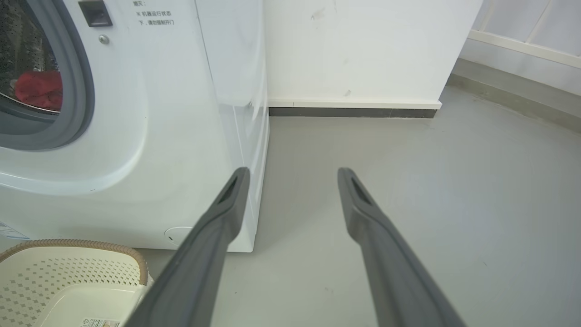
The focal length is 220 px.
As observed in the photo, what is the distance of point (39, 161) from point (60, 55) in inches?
8.71

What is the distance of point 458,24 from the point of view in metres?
0.68

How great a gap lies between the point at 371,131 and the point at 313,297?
0.63 m

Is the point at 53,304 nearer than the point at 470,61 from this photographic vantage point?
Yes

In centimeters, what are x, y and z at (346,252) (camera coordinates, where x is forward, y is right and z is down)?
(52.3, 13.6, 21.7)

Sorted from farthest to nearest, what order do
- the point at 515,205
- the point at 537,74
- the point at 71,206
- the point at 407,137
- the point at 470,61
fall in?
the point at 470,61 → the point at 537,74 → the point at 407,137 → the point at 515,205 → the point at 71,206

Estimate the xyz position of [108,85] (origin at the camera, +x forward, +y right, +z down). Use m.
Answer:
(0.246, -0.204, -0.084)

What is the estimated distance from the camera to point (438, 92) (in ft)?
2.76

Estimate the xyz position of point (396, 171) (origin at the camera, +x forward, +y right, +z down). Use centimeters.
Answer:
(70.6, 34.1, 3.8)

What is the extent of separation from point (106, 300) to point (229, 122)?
1.558ft

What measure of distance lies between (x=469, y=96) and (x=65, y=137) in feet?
4.66

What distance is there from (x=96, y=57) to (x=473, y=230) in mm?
799

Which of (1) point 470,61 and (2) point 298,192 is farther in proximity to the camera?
(1) point 470,61

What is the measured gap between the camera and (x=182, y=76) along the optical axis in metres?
0.22

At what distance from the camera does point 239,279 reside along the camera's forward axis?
0.48 meters

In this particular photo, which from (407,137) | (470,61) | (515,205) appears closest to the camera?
(515,205)

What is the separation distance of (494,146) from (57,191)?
4.002ft

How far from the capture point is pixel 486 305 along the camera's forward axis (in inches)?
16.97

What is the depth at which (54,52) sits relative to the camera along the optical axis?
0.714ft

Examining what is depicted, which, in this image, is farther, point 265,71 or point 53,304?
point 265,71

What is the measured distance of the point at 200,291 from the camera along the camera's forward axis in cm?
6.1

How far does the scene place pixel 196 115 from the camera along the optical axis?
249 mm

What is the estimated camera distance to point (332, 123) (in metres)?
0.90
